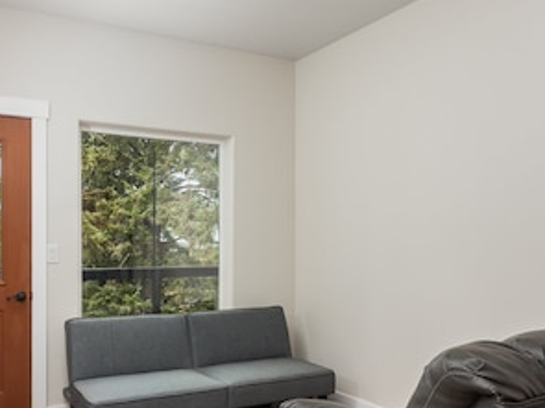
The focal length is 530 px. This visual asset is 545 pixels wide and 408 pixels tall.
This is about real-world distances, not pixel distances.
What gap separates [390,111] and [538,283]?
1478 mm

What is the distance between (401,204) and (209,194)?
1.53 m

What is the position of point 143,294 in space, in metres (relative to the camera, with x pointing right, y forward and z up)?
(-1.01, 4.00, -0.70)

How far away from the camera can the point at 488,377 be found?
1.24 m

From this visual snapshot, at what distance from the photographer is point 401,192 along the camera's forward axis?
3.63m

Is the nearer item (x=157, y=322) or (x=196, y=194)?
(x=157, y=322)

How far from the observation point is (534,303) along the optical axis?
2.85m

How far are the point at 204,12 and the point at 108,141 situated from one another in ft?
3.70

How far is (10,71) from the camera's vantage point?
341 cm

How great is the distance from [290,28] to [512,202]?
1957 millimetres

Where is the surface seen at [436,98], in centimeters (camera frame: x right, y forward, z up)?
(97, 345, 62)

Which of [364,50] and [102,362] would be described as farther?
[364,50]

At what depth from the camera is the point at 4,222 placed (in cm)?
331

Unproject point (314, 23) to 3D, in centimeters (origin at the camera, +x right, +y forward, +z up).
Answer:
(27, 392, 124)

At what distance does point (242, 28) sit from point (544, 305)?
261 centimetres

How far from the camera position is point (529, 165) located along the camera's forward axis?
9.61 ft

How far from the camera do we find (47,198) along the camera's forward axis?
11.3 ft

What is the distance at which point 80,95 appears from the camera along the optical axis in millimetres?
3661

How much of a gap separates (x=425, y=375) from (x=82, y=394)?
7.51 feet

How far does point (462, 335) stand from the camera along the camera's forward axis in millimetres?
3181
